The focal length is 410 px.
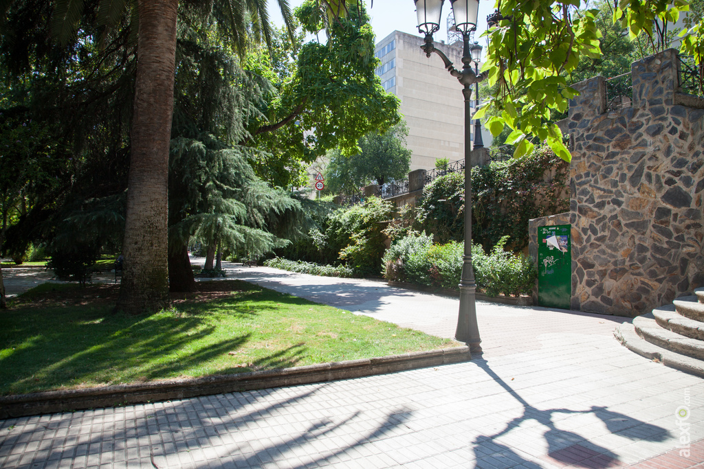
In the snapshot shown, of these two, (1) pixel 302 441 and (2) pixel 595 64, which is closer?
(1) pixel 302 441

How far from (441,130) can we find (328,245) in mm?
44454

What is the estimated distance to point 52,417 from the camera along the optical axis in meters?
3.96

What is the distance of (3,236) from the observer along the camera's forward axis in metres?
10.5

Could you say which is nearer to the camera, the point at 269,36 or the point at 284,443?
the point at 284,443

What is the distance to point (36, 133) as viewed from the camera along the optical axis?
10023 millimetres

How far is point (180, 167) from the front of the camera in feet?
36.1

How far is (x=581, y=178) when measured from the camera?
34.3 ft

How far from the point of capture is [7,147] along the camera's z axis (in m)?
9.16

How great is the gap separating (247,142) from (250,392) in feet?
37.6

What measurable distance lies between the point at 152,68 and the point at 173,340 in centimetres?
556

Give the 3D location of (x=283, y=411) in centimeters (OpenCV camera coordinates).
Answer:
(-70, 183, 421)

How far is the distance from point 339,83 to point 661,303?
478 inches

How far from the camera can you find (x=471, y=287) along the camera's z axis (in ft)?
22.1

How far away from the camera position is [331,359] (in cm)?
547

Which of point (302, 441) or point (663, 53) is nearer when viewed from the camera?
point (302, 441)

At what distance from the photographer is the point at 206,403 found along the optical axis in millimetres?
4375

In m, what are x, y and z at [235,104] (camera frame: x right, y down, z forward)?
(-3.55, -3.98, 12.46)

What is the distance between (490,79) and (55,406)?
5108mm

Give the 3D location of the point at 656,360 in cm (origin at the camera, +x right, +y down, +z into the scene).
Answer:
(449, 186, 603)

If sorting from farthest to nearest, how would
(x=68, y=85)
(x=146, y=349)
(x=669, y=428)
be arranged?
(x=68, y=85), (x=146, y=349), (x=669, y=428)

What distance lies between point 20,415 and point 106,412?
760mm

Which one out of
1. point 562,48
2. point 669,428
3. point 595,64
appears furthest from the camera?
point 595,64
